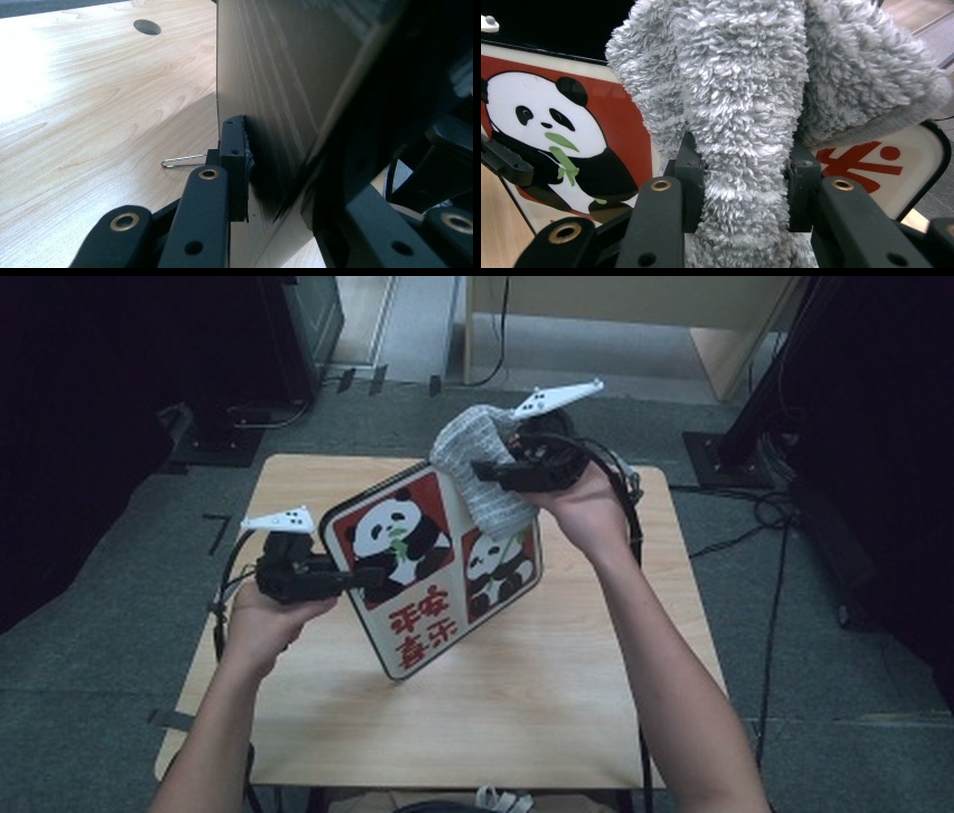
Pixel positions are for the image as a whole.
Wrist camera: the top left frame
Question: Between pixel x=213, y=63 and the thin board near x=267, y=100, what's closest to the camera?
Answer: The thin board near x=267, y=100

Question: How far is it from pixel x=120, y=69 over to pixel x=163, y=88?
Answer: About 6.7 cm

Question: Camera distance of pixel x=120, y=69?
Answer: About 35.9 cm

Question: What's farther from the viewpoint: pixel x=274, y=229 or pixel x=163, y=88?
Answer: Pixel x=163, y=88

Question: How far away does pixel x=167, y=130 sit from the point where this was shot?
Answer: About 32.5 cm

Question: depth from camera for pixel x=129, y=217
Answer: About 6.2 cm

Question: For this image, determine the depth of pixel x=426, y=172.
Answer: About 44.7 cm

